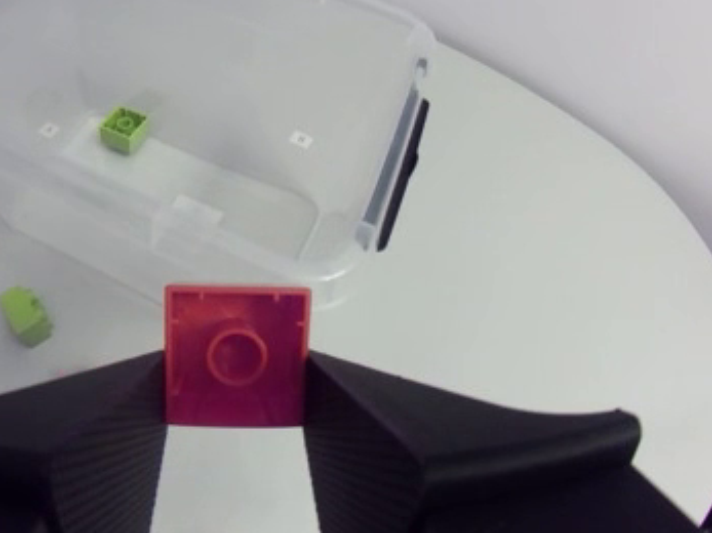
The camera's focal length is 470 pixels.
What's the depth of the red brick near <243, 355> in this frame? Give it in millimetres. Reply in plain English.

The distance from the camera to the red brick near <243, 355> is 95 mm.

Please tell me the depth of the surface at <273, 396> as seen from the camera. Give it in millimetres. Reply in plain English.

The surface at <273, 396> appears at a camera distance of 97 mm.

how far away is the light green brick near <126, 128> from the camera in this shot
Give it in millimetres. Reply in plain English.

From the lens, the light green brick near <126, 128> is about 342 mm away.

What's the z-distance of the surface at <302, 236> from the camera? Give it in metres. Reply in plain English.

Looking through the camera, the surface at <302, 236> is about 0.362 m away.

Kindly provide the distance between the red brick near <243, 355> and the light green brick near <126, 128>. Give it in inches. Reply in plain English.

The distance separating the red brick near <243, 355> and the light green brick near <126, 128> is roughly 12.9 in.

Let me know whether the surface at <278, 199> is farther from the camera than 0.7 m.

Nope.

